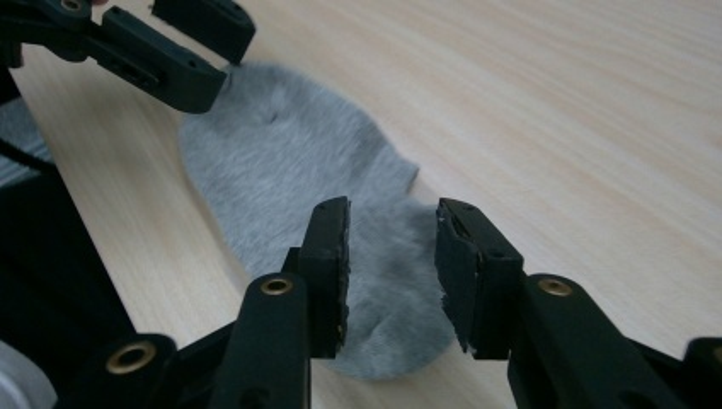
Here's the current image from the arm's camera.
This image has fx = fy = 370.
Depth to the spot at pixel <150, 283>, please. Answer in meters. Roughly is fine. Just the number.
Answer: 0.16
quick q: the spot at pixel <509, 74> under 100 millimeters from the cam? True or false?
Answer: false
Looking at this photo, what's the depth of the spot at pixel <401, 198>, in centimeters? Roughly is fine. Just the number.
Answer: 16
